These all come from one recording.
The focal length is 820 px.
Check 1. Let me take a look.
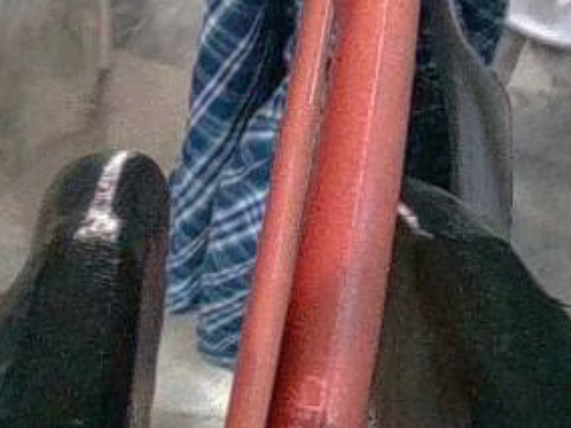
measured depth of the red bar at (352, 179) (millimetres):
81
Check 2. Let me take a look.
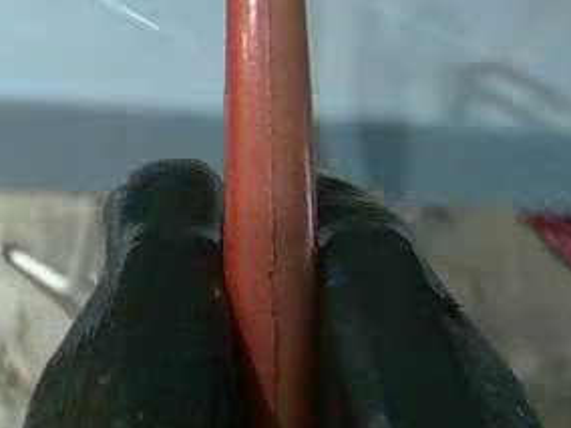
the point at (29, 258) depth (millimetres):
1183
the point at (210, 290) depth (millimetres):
72
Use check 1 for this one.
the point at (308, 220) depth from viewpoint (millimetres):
83
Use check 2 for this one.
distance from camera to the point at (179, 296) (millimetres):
70
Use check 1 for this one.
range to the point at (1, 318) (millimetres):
67
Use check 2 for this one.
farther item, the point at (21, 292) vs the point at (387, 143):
point at (21, 292)
